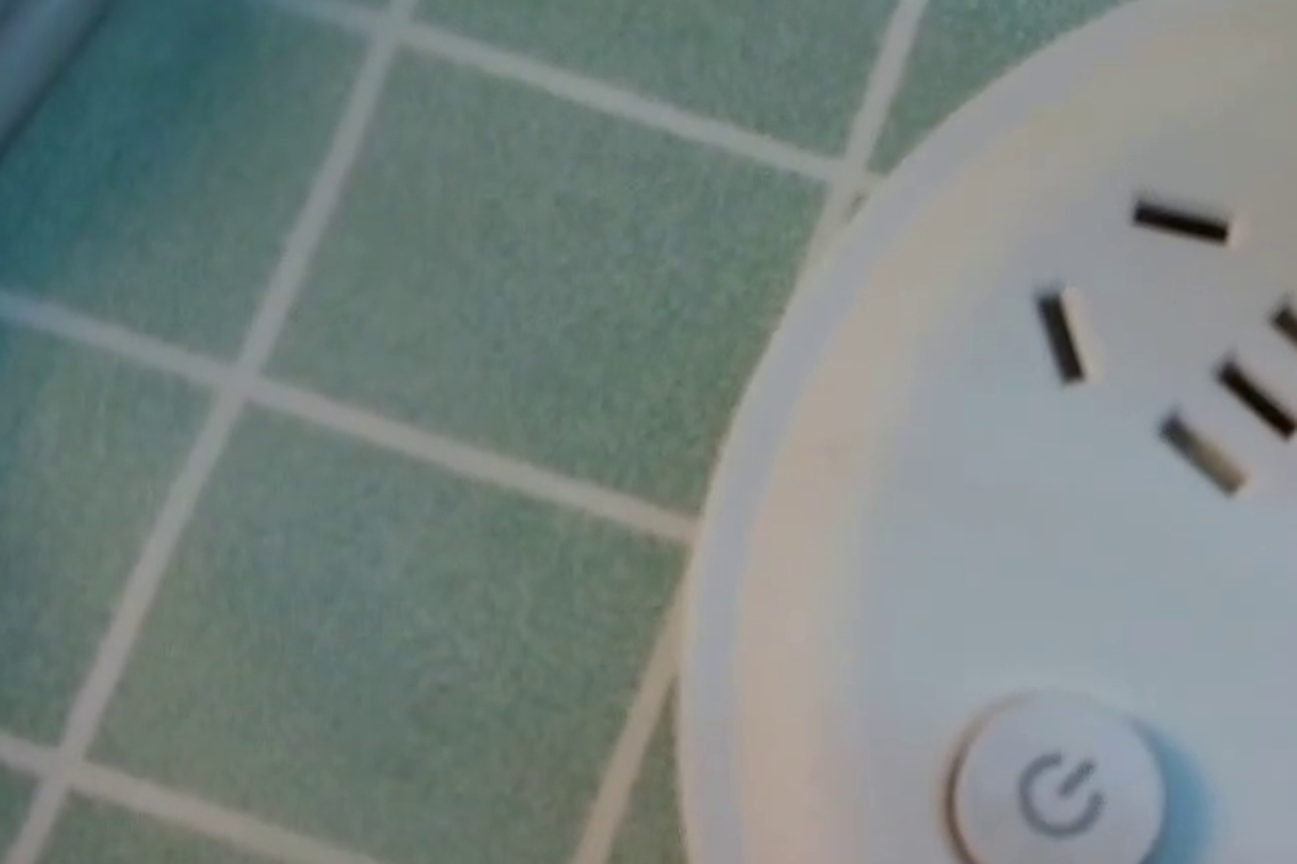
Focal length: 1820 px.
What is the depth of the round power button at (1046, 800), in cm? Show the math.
True size ≈ 1.5 cm
Endpoints: (949, 800), (1165, 800)
Apparent size = 1165 - 949 = 216 px
Depth = focal length * true size / apparent size = 1820 * 1.5 / 216 = 12.6 cm
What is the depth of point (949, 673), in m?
0.134
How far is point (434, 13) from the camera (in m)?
0.178
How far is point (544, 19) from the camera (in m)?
0.178
